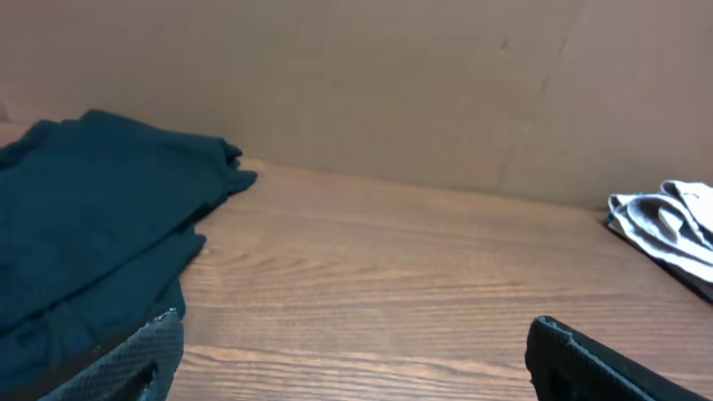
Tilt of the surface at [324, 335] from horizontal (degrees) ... 0°
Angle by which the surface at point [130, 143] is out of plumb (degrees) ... 83°
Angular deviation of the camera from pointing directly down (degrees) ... 62°
